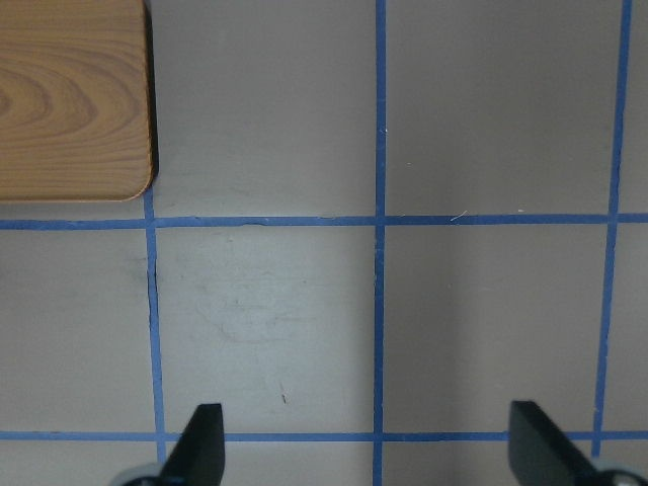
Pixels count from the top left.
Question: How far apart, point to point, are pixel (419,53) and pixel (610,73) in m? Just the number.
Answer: 0.192

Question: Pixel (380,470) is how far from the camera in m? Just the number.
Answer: 0.520

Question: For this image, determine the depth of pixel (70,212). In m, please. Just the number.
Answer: 0.490

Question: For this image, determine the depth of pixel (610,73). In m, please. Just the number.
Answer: 0.467

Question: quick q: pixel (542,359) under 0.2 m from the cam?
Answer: no

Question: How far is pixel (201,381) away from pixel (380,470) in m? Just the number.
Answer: 0.220

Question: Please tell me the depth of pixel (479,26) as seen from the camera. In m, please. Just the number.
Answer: 0.463

